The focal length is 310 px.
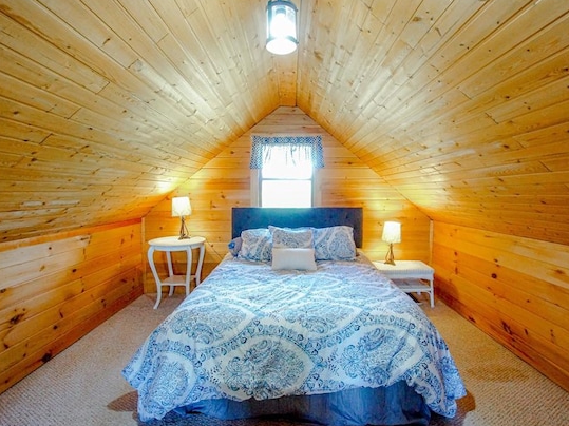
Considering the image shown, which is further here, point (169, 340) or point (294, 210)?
point (294, 210)

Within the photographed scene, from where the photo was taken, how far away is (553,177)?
152 cm

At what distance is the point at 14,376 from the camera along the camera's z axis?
209 centimetres

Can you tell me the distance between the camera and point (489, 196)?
220 cm

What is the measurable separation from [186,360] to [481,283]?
269 cm

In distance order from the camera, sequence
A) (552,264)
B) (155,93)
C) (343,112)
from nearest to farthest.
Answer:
(155,93) < (552,264) < (343,112)

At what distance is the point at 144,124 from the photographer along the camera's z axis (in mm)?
1952

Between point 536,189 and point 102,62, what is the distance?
7.32 ft

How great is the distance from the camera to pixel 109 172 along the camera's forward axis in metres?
2.22

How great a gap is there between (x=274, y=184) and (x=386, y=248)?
1635 millimetres

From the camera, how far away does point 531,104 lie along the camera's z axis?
1.23m

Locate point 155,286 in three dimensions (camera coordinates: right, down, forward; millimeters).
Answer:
(-1628, 931, 3972)

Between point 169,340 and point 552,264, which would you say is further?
point 552,264

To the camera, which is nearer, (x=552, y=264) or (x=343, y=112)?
(x=552, y=264)

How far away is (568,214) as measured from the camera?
5.60 feet

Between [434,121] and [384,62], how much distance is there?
491mm

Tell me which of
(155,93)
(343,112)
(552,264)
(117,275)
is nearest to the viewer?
(155,93)

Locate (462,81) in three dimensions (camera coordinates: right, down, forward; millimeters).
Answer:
(813, -597, 1394)

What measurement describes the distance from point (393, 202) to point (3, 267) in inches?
145

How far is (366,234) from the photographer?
12.7ft

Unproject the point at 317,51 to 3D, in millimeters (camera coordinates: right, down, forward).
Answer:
(220, -1077, 2065)

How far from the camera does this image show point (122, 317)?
3.22 m

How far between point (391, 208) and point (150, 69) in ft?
10.3
